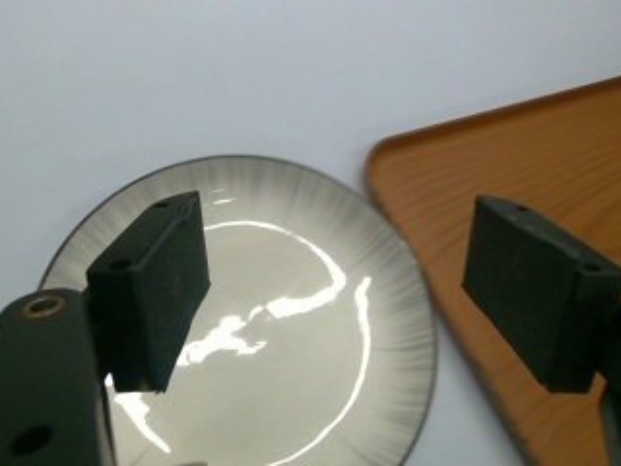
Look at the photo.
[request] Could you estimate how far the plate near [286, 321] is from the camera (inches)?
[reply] 9in
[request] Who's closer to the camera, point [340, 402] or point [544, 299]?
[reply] point [544, 299]
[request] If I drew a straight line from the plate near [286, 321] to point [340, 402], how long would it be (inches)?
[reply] 2in
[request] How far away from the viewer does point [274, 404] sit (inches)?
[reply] 8in
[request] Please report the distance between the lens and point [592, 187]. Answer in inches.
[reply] 12in
